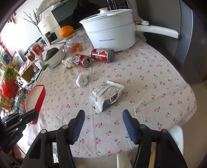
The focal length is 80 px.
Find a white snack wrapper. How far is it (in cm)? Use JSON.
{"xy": [106, 95], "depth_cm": 19.6}
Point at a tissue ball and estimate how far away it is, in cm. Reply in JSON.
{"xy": [82, 80], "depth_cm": 26.1}
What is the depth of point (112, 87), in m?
0.203
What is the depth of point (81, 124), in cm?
10.0
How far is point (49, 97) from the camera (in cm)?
30.0
